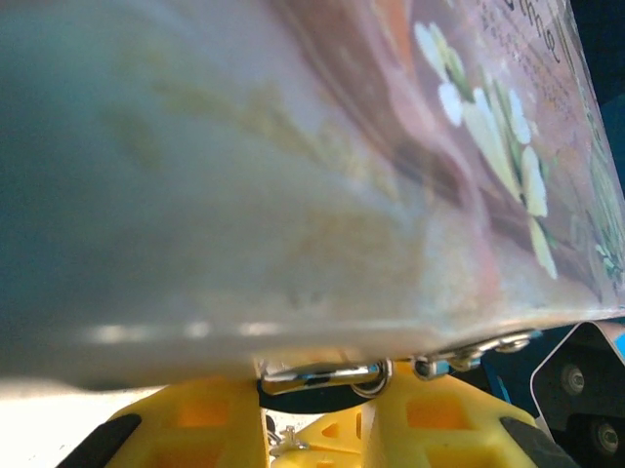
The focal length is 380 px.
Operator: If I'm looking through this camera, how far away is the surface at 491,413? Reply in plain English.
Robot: The surface at 491,413 has a depth from the camera of 62 mm.
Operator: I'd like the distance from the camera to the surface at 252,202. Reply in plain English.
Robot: From where the picture was taken, the surface at 252,202 is about 52 mm away.
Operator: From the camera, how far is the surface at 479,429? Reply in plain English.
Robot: The camera's distance to the surface at 479,429 comes out to 58 mm.
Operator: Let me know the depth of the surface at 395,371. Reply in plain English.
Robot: The surface at 395,371 sits 76 mm from the camera.
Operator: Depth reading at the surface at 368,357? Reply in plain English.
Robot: The estimated depth of the surface at 368,357 from the camera is 68 mm.
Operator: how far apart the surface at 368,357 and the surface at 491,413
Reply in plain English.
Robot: Measured point to point, the surface at 368,357 and the surface at 491,413 are 22 mm apart.
